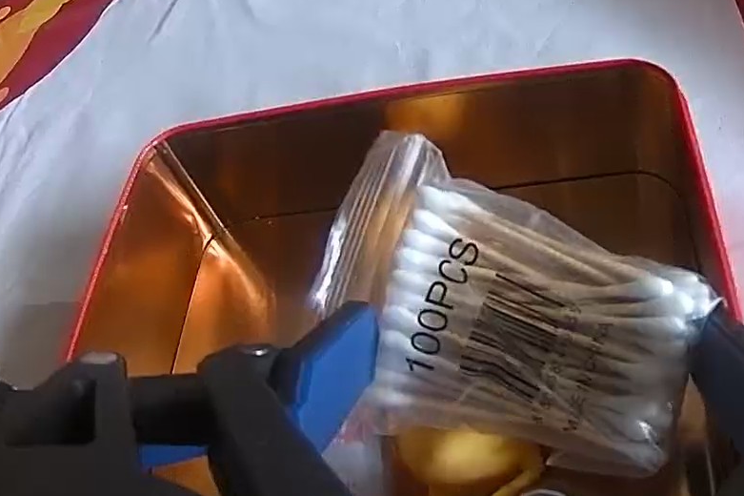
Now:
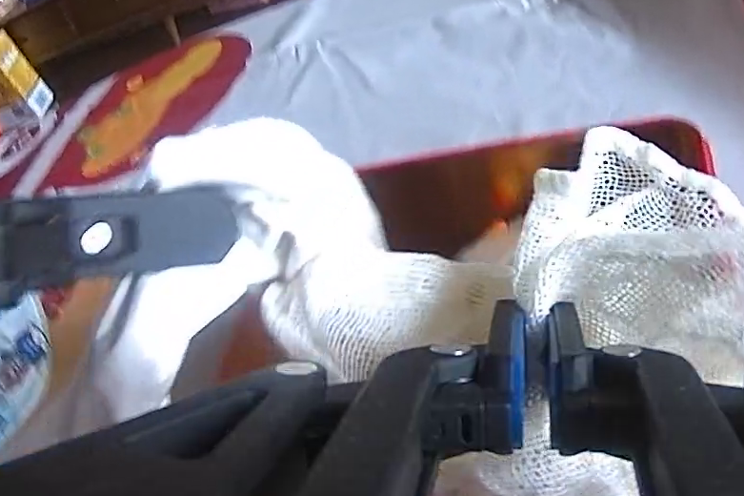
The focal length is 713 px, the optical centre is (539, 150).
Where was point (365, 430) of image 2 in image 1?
on the gripper
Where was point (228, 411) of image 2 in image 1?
on the gripper
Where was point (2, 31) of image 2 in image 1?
out of view
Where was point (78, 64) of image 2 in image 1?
out of view
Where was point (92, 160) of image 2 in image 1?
out of view
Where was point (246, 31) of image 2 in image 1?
out of view
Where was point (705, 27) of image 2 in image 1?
out of view
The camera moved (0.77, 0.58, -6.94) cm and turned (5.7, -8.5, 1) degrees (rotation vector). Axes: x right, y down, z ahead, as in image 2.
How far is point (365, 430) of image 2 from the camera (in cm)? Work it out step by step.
In image 1: it moves with the camera, so can't triangulate
Depth by eye ≈ 7.2 cm
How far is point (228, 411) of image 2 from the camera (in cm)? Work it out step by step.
In image 1: it moves with the camera, so can't triangulate
Depth by eye ≈ 7.7 cm
